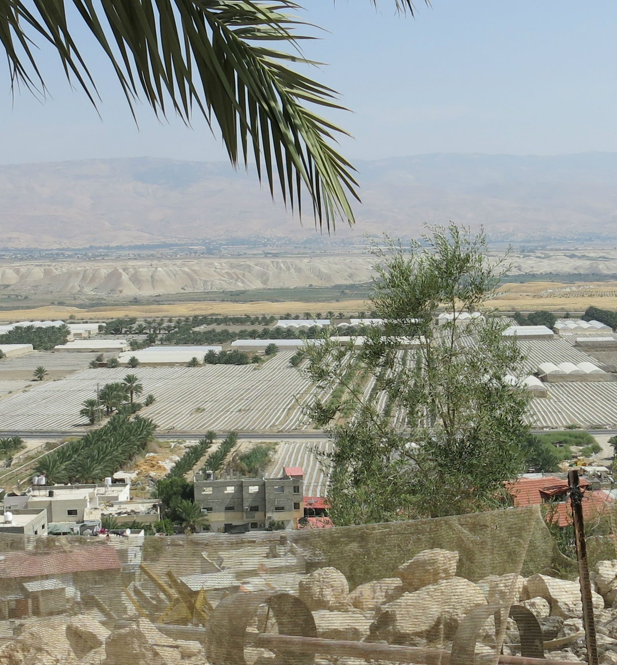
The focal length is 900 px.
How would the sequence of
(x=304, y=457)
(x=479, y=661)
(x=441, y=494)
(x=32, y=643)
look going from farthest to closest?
(x=304, y=457) → (x=441, y=494) → (x=32, y=643) → (x=479, y=661)

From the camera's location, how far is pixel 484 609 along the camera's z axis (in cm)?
259

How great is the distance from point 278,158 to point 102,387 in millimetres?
72877

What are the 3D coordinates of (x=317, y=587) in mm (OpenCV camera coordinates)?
(29, 833, 2913)

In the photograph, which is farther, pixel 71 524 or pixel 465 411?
pixel 71 524

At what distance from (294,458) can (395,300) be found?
128 ft

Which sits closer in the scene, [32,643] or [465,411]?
[32,643]

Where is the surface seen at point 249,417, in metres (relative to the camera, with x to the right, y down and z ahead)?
(-4.01, 5.78, 60.74)

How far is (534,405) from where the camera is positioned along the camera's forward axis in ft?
201

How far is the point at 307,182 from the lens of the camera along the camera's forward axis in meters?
2.03

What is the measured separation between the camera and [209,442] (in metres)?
51.7

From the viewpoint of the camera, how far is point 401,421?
10.6 meters

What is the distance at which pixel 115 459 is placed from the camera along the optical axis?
47461 mm

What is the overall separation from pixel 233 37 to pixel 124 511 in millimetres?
33725

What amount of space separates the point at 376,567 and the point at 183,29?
1778 millimetres

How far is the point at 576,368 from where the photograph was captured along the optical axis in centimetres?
7382

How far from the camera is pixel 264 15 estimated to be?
1.90 m

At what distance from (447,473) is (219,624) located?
683cm

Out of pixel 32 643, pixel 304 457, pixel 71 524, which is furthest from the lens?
pixel 304 457

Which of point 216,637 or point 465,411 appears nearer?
point 216,637

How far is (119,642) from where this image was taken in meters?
3.17

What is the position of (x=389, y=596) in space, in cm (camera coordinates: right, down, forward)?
(25, 83, 282)

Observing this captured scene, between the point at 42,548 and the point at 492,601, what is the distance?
5.64ft
